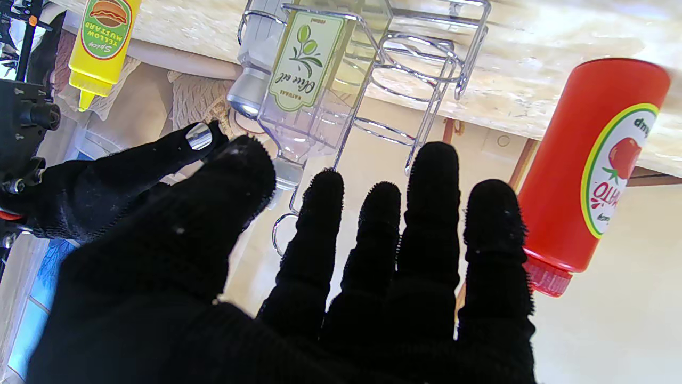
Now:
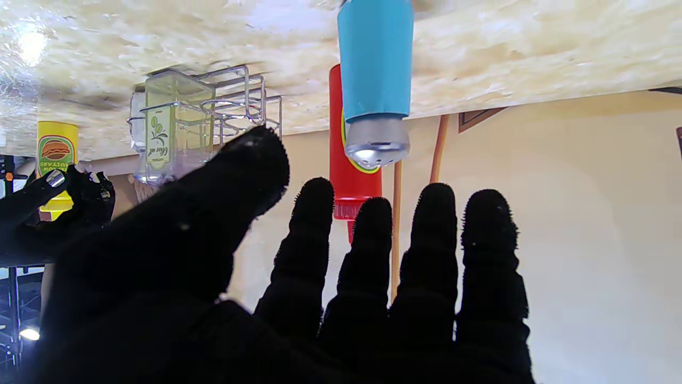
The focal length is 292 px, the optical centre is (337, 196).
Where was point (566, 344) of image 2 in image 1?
out of view
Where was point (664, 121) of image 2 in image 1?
out of view
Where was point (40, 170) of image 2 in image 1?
[84, 33]
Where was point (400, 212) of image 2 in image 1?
hidden
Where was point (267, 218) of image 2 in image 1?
hidden
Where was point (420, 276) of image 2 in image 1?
on the gripper
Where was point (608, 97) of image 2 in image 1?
out of view
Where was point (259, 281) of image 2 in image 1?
hidden
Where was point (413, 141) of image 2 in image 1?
hidden
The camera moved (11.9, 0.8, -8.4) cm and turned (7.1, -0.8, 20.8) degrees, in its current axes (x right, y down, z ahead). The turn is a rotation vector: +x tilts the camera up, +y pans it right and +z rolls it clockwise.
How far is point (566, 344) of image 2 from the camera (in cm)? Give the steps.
In image 1: out of view, so can't triangulate
Depth ~ 32.9 cm
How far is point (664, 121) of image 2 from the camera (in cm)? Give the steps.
In image 1: out of view, so can't triangulate
Depth ~ 30.3 cm
